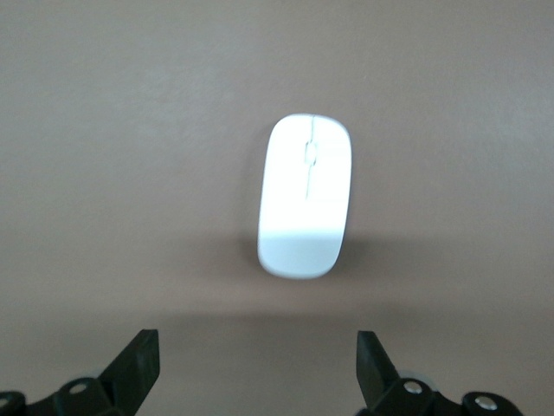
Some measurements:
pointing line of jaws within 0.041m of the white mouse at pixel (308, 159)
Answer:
no
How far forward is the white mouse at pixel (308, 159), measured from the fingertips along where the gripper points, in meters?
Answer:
0.068m
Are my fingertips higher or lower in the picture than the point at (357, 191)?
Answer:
lower
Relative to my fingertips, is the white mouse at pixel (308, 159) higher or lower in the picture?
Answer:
higher
